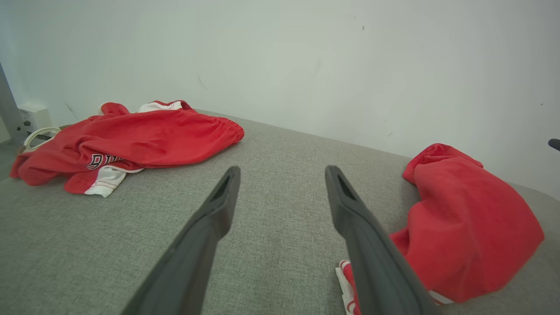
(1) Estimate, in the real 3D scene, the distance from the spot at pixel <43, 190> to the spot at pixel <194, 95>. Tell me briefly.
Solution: 44.6 centimeters or so.
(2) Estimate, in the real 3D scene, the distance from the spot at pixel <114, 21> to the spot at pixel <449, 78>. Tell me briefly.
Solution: 88.4 centimeters or so.
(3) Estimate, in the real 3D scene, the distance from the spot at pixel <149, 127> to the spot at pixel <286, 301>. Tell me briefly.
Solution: 27.3 centimeters or so.
